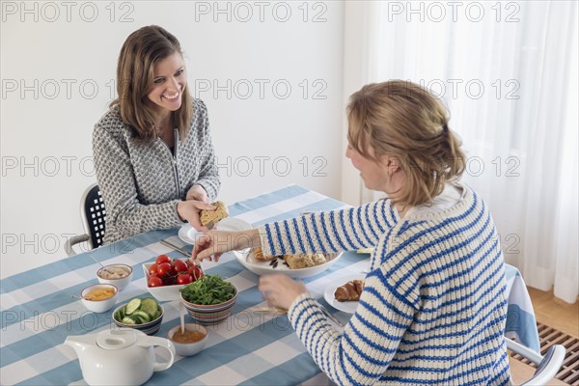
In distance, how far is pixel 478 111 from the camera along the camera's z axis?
325 centimetres

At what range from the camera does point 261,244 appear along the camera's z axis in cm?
185

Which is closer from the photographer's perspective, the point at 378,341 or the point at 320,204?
the point at 378,341

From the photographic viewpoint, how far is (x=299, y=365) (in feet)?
5.03

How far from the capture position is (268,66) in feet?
11.4

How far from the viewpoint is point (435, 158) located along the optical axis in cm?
136

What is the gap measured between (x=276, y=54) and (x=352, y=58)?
1.56ft

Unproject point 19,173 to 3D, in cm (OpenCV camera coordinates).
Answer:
(-110, -8, 287)

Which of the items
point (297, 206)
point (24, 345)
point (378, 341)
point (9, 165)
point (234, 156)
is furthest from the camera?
point (234, 156)

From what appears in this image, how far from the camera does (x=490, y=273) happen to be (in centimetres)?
142

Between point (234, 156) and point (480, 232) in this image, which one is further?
point (234, 156)

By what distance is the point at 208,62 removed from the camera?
325 cm

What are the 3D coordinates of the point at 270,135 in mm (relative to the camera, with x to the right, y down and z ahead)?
(-96, -293, 3602)

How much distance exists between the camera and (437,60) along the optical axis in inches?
132

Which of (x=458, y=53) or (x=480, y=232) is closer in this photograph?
(x=480, y=232)

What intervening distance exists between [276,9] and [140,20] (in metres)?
0.74

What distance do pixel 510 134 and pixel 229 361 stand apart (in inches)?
81.8

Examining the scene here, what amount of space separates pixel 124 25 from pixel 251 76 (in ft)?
2.36

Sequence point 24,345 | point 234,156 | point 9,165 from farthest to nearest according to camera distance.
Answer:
1. point 234,156
2. point 9,165
3. point 24,345

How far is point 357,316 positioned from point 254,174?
2.31 m

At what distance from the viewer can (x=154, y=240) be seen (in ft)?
6.98

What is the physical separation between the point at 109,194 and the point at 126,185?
0.20 ft

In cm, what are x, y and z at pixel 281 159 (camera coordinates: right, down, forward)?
(-4, -17, 369)
